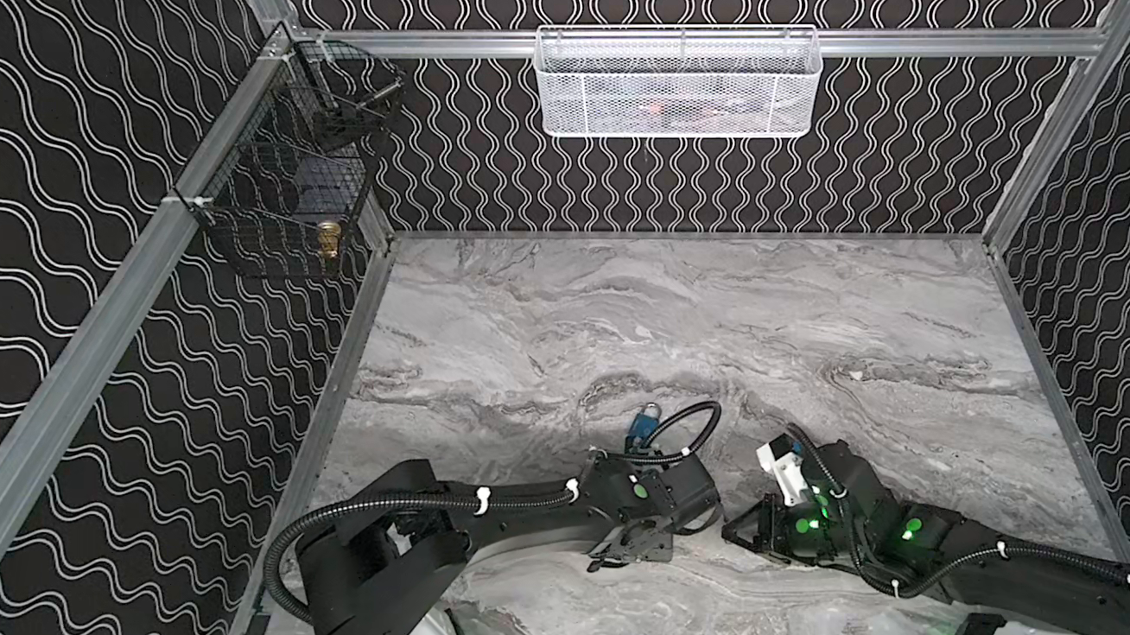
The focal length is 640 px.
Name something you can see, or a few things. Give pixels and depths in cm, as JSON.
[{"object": "aluminium back horizontal rail", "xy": [1081, 40], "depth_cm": 93.6}, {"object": "brass padlock in basket", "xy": [329, 231], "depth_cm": 82.8}]
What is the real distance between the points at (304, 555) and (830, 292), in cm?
89.8
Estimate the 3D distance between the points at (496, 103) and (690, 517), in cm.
73.1
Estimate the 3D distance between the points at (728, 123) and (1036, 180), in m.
0.60
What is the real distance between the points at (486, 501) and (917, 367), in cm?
78.7
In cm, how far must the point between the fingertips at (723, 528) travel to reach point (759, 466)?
9.2
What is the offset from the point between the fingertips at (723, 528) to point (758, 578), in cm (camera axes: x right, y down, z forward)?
5.0, 7.7, 3.2
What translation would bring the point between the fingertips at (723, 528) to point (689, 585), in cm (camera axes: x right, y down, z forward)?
-4.1, 8.4, 2.8
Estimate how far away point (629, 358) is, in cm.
105.5
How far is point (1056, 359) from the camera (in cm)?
108.0
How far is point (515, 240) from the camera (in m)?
1.22
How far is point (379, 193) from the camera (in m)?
1.19
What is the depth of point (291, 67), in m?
0.90
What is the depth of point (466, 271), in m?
1.17
